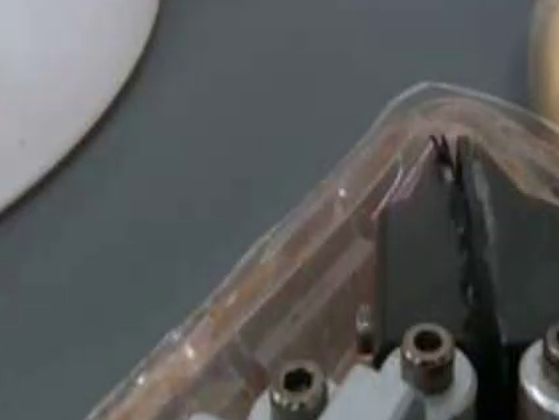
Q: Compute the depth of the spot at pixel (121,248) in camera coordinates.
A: From where the picture was taken, the spot at pixel (121,248) is about 194 mm away.
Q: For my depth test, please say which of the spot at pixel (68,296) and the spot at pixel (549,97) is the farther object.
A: Of the spot at pixel (68,296) and the spot at pixel (549,97), the camera is farther from the spot at pixel (68,296).
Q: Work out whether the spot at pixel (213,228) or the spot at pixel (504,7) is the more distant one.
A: Of the spot at pixel (213,228) and the spot at pixel (504,7), the more distant from the viewpoint is the spot at pixel (504,7).
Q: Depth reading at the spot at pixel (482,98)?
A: In camera coordinates, the spot at pixel (482,98) has a depth of 196 mm.
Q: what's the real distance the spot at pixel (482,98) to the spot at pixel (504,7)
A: Going straight from the spot at pixel (482,98) to the spot at pixel (504,7) covers 43 mm.
